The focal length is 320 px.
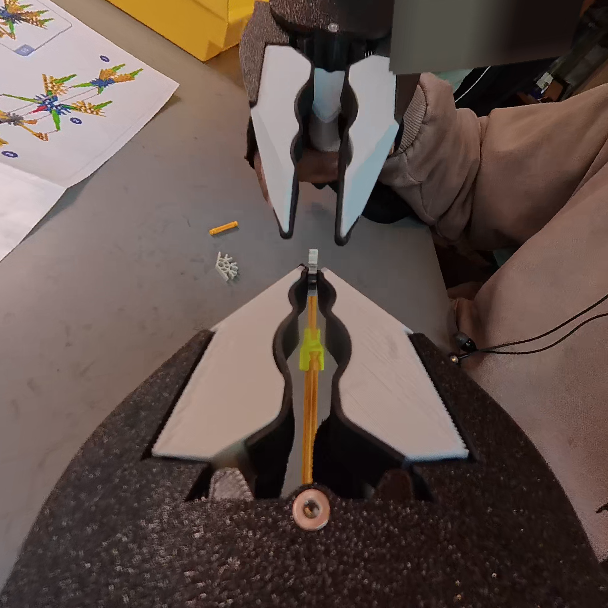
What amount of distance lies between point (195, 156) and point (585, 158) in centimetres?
35.1

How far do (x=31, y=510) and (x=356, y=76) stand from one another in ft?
0.749

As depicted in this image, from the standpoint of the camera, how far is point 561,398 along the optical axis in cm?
21.0

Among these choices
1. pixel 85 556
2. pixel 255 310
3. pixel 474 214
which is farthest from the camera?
pixel 474 214

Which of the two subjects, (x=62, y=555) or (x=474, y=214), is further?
(x=474, y=214)

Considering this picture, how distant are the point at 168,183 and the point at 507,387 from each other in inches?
11.53

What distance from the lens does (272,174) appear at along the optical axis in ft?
0.490

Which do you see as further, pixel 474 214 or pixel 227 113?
pixel 474 214

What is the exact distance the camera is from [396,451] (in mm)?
64

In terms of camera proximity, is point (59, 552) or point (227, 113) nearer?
point (59, 552)

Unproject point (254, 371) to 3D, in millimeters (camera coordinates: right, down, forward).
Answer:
(-13, 17, 84)

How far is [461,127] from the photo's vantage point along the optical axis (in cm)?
33.1

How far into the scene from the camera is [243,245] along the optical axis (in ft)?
0.796

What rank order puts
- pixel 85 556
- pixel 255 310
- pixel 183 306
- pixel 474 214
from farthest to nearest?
pixel 474 214 > pixel 183 306 > pixel 255 310 > pixel 85 556

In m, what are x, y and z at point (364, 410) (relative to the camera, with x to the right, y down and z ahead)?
(0.014, 0.024, 0.073)

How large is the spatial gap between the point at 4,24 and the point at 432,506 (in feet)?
1.283

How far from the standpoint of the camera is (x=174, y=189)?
243 mm

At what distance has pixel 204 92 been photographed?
34.5 centimetres

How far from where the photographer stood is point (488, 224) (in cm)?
37.8

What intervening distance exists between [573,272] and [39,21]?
45.9 cm

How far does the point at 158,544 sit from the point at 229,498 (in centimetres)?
1.2

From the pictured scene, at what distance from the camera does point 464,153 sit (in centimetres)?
33.5

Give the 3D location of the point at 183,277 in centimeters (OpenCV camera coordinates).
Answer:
(-7.4, -1.6, 20.2)
